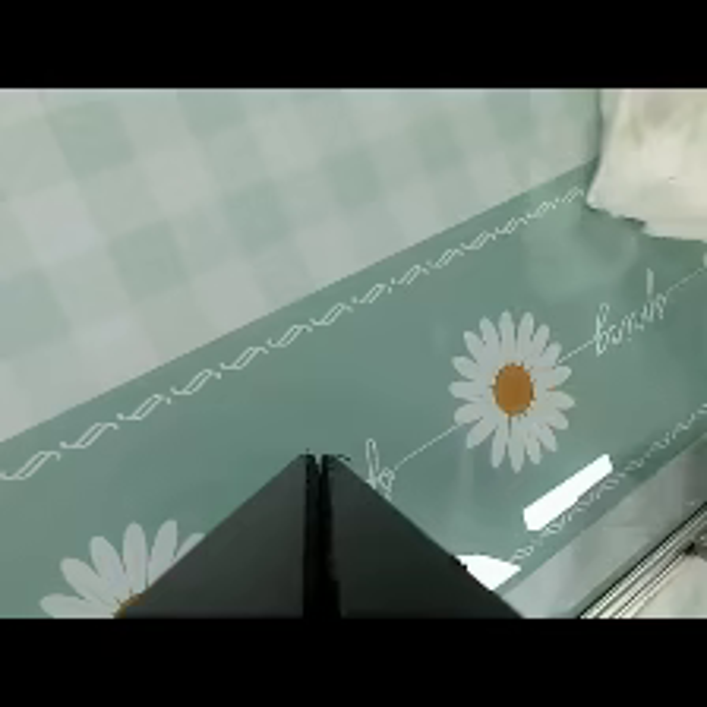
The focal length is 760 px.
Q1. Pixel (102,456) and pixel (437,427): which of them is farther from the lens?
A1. Pixel (437,427).

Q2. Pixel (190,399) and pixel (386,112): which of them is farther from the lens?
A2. Pixel (386,112).

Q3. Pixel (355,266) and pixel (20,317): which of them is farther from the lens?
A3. Pixel (355,266).

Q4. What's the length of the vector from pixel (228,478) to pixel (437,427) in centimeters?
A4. Approx. 15.8 centimeters.

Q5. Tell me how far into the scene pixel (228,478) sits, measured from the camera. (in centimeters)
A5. Approx. 45.9 centimeters.

